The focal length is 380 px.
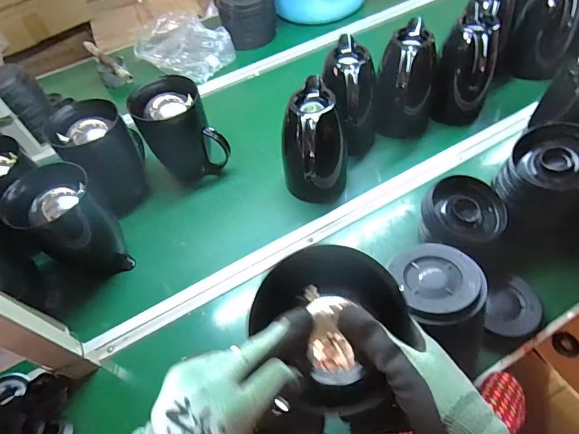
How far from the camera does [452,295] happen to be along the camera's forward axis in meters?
0.444

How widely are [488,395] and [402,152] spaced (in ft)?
1.734

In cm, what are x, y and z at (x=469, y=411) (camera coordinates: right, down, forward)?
(11.7, 12.7, 24.0)

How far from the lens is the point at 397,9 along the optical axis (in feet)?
3.880

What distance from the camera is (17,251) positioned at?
674mm

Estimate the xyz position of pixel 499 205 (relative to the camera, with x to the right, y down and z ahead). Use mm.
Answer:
(338, -18, 602)

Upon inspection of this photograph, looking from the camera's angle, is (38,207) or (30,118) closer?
(38,207)

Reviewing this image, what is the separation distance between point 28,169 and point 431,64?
29.79 inches

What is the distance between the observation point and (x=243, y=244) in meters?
0.745

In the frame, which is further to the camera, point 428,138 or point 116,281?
point 428,138

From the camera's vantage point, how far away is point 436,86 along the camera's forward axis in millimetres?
812

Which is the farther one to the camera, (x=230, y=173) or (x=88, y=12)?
(x=88, y=12)

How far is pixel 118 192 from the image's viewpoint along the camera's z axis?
76.1 cm

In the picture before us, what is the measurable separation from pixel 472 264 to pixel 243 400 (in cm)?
34.8

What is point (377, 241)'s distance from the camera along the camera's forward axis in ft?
2.274

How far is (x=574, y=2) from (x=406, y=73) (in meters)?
0.426

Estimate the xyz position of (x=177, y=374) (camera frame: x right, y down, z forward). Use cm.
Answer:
(-7.9, 11.3, 26.7)

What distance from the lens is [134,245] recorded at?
0.718m

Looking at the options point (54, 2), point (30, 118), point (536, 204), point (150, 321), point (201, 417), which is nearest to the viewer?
point (201, 417)

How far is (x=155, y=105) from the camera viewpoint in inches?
28.85

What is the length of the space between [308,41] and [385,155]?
534 millimetres

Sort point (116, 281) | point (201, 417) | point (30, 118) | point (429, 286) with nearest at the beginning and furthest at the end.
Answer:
point (201, 417) < point (429, 286) < point (116, 281) < point (30, 118)

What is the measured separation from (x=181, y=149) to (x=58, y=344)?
411 millimetres
